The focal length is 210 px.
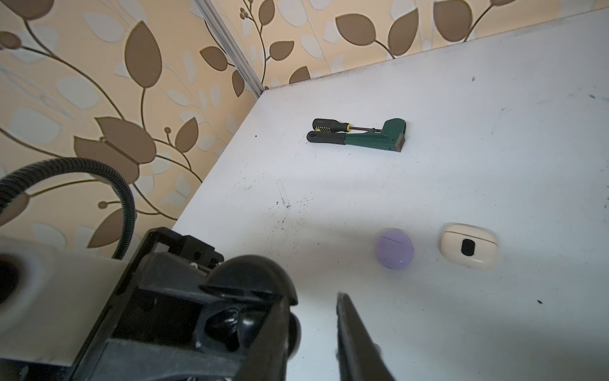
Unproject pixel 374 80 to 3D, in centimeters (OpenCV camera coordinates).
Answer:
(16.7, -25.6, 55.1)

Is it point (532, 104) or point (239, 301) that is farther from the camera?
point (532, 104)

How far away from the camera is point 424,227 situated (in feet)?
0.98

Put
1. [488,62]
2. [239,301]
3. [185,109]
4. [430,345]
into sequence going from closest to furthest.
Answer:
[239,301] < [430,345] < [488,62] < [185,109]

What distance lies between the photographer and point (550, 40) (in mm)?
385

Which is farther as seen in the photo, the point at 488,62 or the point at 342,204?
the point at 488,62

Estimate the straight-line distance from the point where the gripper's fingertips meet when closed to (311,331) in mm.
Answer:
232

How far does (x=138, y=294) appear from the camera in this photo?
128 millimetres

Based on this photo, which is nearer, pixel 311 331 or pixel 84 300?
pixel 84 300

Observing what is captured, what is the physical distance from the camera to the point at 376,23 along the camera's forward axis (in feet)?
1.76

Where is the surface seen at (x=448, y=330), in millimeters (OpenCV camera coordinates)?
(149, 145, 229)

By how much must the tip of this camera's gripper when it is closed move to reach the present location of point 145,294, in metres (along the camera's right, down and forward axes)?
(-0.100, 0.011, 0.034)

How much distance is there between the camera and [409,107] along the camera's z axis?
17.31 inches

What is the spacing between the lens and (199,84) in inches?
26.73

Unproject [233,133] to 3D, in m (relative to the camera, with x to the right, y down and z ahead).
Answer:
(-0.282, -0.184, 0.798)

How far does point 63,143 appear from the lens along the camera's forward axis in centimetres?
44.3

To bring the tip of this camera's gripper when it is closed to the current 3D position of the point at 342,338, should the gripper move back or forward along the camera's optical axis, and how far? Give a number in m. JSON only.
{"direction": "back", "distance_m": 0.019}

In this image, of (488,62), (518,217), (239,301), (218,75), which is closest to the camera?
(239,301)

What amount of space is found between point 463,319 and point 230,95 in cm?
83.8

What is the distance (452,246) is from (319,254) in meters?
0.18

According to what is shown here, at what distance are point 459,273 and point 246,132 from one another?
0.63m

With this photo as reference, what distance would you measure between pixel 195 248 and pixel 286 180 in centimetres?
29.6

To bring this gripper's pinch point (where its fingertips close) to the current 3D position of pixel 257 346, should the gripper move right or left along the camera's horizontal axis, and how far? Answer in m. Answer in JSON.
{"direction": "left", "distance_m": 0.017}

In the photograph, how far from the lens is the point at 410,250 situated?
288 mm

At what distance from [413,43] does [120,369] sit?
0.70 m

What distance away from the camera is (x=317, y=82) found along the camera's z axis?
671mm

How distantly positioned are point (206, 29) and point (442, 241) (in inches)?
33.36
